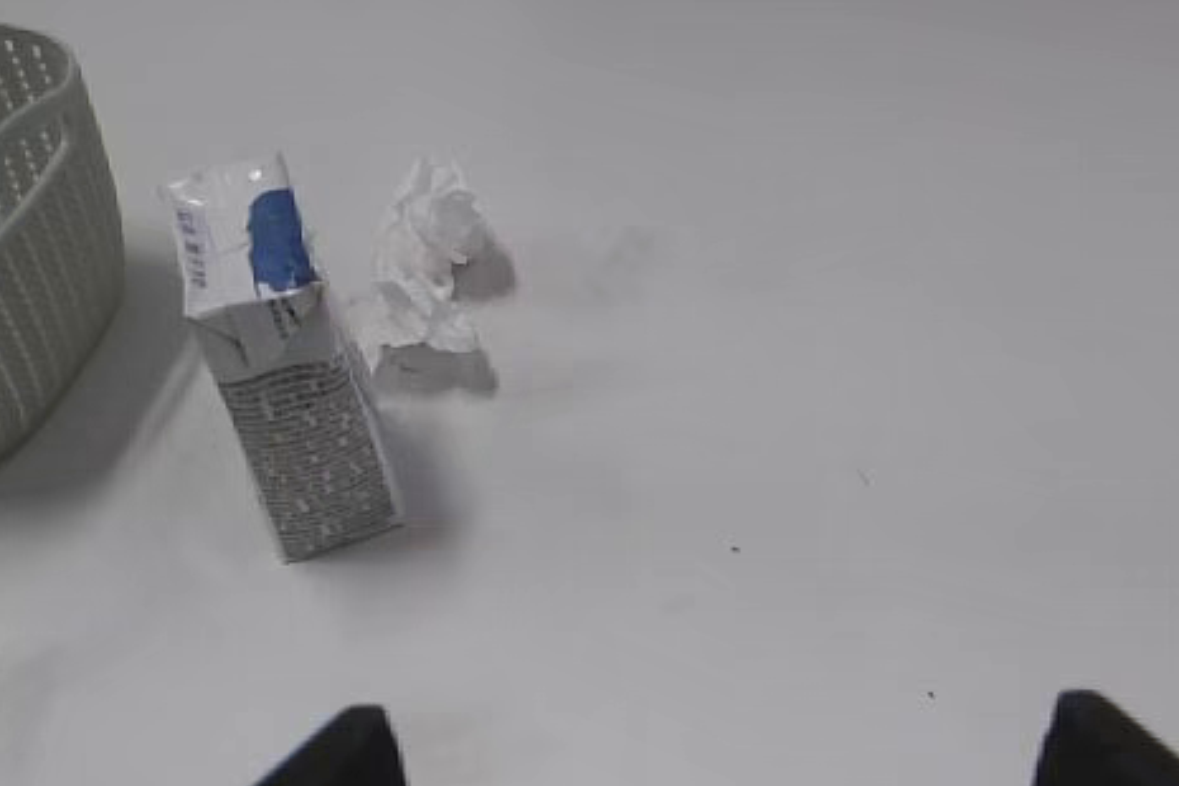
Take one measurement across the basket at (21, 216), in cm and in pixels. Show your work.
True size ≈ 13.6 cm
Edges: (24, 31), (24, 437)
Apparent size = 437 − 31 = 406 px
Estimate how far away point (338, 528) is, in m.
0.386
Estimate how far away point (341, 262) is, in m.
0.480
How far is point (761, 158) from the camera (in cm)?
52.1
